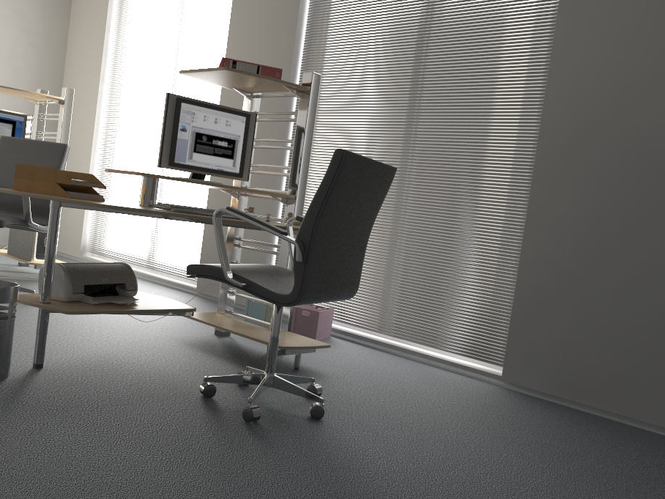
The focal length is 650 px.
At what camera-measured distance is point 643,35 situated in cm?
323

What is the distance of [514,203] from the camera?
3.70 metres

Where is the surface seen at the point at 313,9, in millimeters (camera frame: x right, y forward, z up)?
(-139, 4825, 1781)

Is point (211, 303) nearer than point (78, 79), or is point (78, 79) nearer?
point (211, 303)

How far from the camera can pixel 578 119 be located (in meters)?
3.42

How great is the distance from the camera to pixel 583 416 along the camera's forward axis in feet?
10.5

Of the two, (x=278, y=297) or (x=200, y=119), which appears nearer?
(x=278, y=297)

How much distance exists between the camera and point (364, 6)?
14.8ft

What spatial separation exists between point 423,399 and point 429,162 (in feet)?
5.32

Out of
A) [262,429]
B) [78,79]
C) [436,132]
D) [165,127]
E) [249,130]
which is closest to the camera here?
[262,429]

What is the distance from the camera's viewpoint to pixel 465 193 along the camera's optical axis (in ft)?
12.9

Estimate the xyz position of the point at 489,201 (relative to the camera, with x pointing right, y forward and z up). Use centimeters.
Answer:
(92, 381, 28)

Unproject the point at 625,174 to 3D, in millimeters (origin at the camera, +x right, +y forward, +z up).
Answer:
(1459, 3256, 376)

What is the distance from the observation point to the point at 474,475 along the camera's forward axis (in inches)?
86.6

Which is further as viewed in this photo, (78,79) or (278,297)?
(78,79)

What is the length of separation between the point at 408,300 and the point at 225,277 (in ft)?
6.26

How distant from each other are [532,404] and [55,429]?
88.8 inches

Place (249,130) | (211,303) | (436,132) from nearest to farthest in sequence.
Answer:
(249,130) → (436,132) → (211,303)

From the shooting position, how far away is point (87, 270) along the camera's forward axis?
2.90 metres

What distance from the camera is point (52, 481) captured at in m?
1.73

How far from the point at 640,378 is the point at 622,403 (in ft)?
0.51

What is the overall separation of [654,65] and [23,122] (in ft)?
15.3

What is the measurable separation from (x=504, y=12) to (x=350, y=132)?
127 cm
